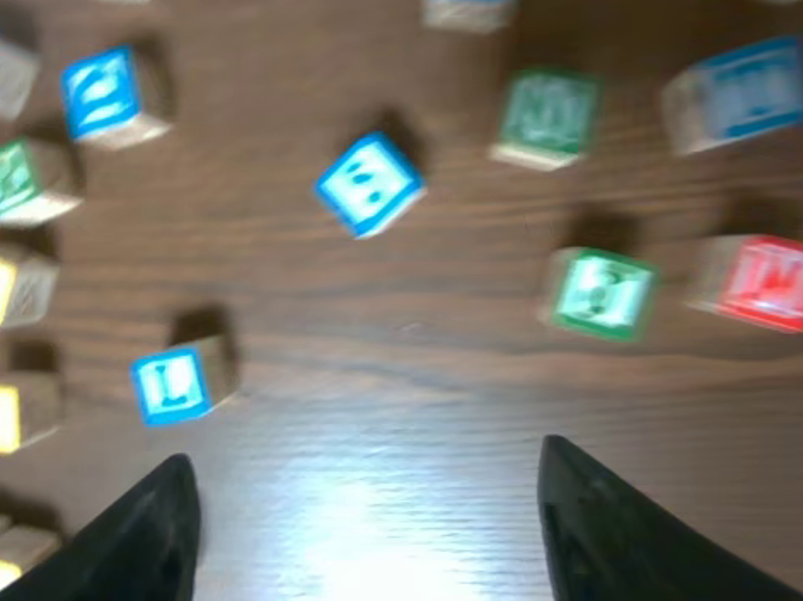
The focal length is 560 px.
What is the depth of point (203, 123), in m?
0.261
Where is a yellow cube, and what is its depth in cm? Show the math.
Pixel: (9, 407)
Opposite edges: (9, 375), (9, 453)
Size in the image = 453 − 375 = 78 px
True size ≈ 3.7 cm
Depth = focal length × true size / size in the image = 560 × 3.7 / 78 = 26.6 cm
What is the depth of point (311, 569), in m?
0.272
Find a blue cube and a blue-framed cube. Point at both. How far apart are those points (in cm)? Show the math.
Blue cube: at (369, 186), depth ≈ 22.0 cm
Blue-framed cube: at (744, 96), depth ≈ 19.4 cm
Gap in the image plane ≈ 13.5 cm
Depth gap = 22.0 − 19.4 = 2.6 cm
Distance = √(gap in the image plane² + depth gap²) = √(13.5² + 2.6²) = 13.7 cm
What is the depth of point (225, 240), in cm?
26.4
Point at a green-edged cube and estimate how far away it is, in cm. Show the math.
Pixel: (543, 142)
Opposite edges: (507, 109), (590, 130)
Size in the image = √((590 − 507)² + (130 − 109)²) = 86 px
True size ≈ 3.1 cm
Depth = focal length × true size / size in the image = 560 × 3.1 / 86 = 20.2 cm
